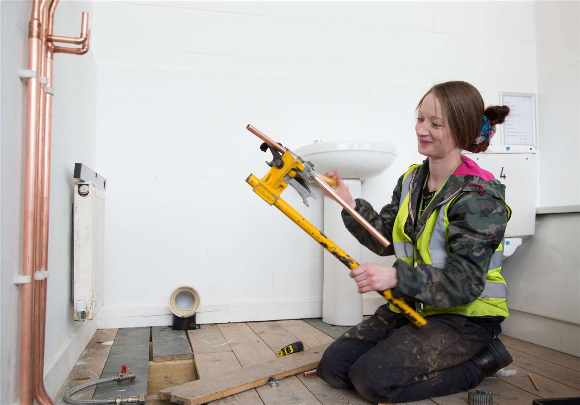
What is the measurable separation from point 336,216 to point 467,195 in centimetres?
108

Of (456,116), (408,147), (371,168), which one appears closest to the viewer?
(456,116)

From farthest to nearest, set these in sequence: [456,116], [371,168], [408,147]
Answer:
[408,147]
[371,168]
[456,116]

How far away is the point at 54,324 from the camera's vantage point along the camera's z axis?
4.80 ft

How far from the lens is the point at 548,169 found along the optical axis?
9.77 ft

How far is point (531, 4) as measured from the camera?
3.05m

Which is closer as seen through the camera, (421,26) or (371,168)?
(371,168)

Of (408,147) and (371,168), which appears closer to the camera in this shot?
(371,168)

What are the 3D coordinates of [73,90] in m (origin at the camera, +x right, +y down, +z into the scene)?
(-0.80, -0.41, 1.73)

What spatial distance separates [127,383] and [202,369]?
0.88ft

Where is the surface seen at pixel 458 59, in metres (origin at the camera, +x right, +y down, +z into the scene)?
(1.04, -0.88, 2.91)

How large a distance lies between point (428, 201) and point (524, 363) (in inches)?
31.4

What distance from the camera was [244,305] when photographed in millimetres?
2477

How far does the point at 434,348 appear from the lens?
1349 mm

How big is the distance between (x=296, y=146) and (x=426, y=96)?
3.80 ft

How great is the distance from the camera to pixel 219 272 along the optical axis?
2.46m

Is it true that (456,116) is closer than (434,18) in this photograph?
Yes

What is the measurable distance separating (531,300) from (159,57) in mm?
2154

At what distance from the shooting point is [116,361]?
1.71 metres

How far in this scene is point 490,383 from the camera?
5.01ft

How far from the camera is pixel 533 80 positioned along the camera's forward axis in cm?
303

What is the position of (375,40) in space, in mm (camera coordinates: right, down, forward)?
(508, -958, 2779)

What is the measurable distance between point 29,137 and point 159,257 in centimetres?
138
